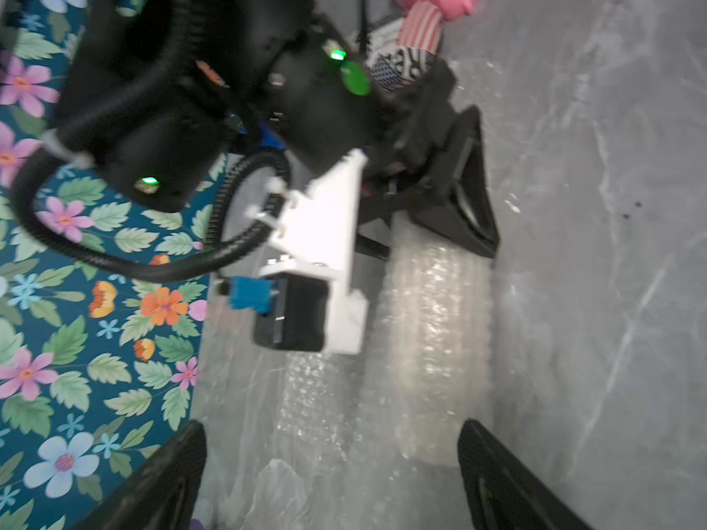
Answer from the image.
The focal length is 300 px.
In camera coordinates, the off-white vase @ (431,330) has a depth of 18.9 cm.
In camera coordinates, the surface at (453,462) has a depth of 17.2 cm.
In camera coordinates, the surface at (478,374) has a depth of 18.3 cm.
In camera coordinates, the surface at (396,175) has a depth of 15.1 cm.
